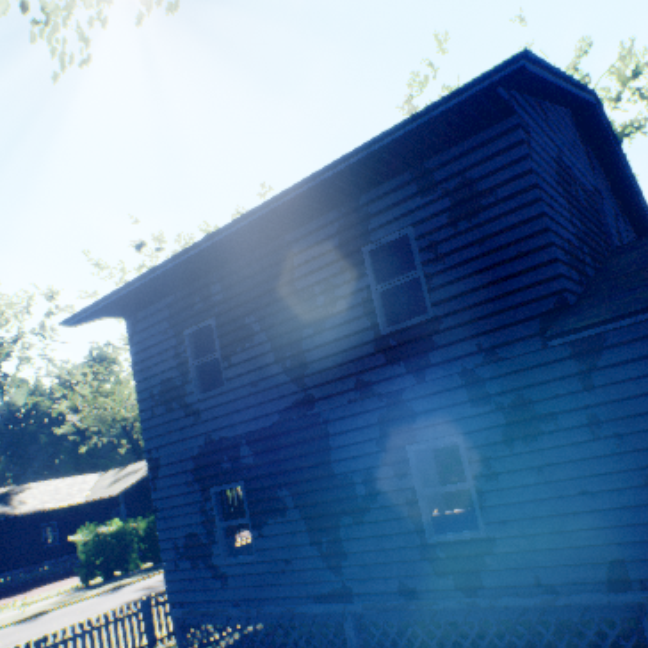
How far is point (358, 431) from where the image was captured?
32.4ft

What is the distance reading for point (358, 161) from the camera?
28.9ft

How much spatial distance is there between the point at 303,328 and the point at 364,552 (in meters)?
4.20

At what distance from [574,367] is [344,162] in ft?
14.9

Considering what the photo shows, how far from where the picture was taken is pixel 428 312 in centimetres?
924

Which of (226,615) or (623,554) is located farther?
(226,615)

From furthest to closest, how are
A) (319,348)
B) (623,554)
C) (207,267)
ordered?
(207,267) > (319,348) > (623,554)

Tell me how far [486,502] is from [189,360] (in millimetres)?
7284

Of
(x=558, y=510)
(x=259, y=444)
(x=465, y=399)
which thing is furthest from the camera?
(x=259, y=444)

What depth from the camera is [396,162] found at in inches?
367

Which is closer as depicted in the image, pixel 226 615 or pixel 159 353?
pixel 226 615

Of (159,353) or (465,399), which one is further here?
(159,353)

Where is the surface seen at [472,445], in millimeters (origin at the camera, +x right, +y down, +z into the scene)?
(2306, 1895, 8545)

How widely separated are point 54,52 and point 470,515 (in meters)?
15.8

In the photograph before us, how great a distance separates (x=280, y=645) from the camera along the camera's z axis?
10829 mm

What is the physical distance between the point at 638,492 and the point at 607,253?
615 centimetres

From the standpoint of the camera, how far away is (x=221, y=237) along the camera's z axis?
10554 millimetres

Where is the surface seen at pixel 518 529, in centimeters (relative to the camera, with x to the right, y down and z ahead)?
(287, 303, 799)

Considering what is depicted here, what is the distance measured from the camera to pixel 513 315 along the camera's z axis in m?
8.30

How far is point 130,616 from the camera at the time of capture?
13553 mm

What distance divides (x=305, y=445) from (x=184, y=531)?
13.5 ft

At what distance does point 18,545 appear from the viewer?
125ft

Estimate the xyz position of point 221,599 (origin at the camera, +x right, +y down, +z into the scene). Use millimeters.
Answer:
(-2133, 5798, 11777)
